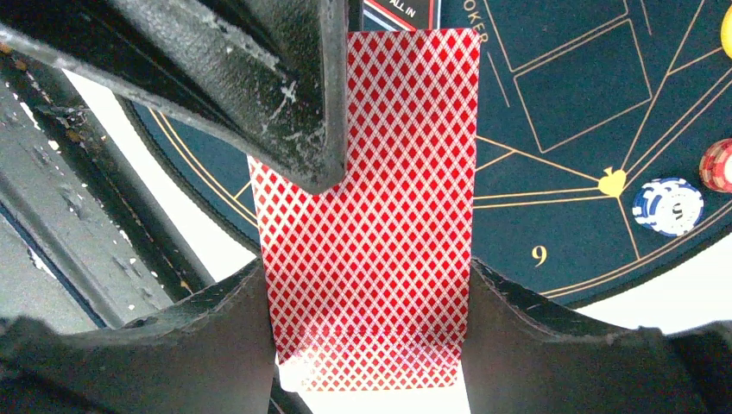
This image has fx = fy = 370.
Between pixel (271, 316) and the playing card at (406, 129), the distance is 3 in.
From the camera's viewpoint, the farther of pixel (97, 25) and the playing card at (406, 129) is the playing card at (406, 129).
The range from the camera to pixel (438, 15) is 9 in.
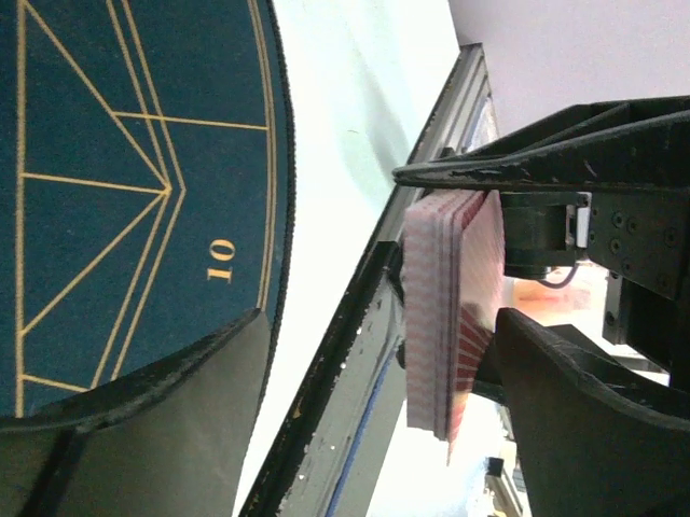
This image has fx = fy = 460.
Between pixel (246, 427) and the metal rail at (356, 409), the distance is 11 in.
From the camera's viewpoint, the farther of pixel (78, 111) and the metal rail at (356, 409) is the metal rail at (356, 409).
The range from the camera to pixel (391, 304) is 17 in.
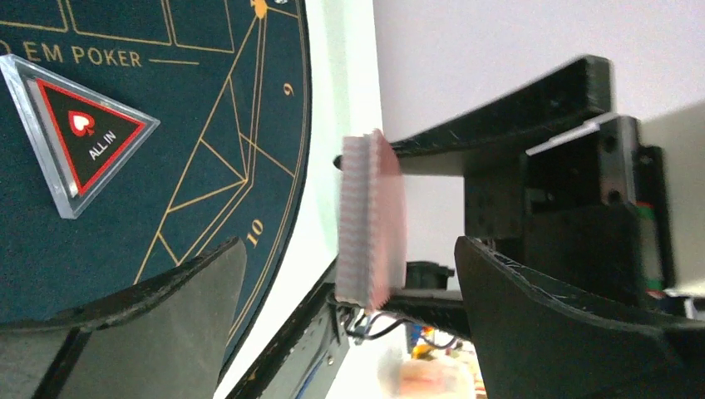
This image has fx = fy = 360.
Between pixel (373, 351) and the deck at (371, 219), the distance is 24 in.
From the camera's viewpoint, the farther of pixel (470, 41) and pixel (335, 171) is pixel (470, 41).
The range from the camera to the deck at (371, 219) is 5 in.
